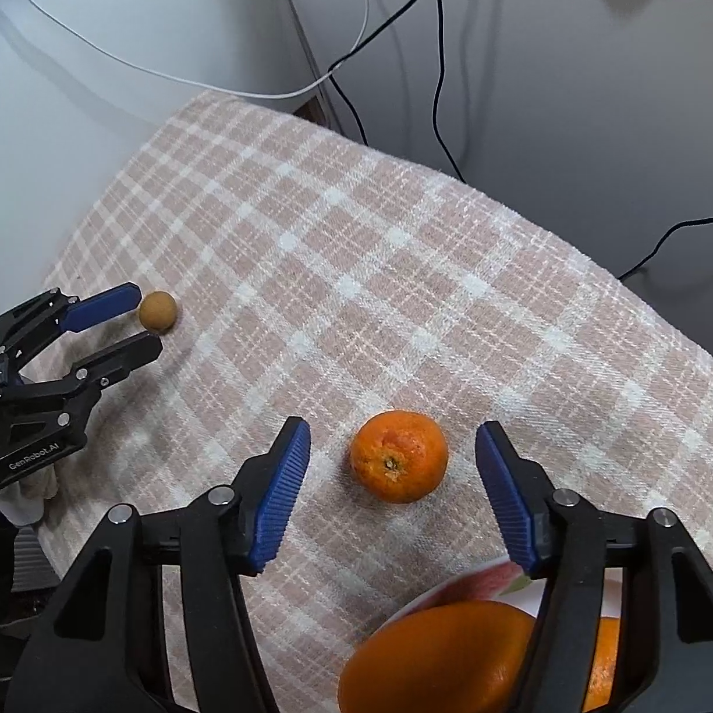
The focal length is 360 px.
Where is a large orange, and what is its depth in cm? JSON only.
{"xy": [401, 450], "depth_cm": 12.5}
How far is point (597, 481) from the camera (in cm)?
13.6
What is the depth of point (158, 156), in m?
0.256
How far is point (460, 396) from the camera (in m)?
0.158
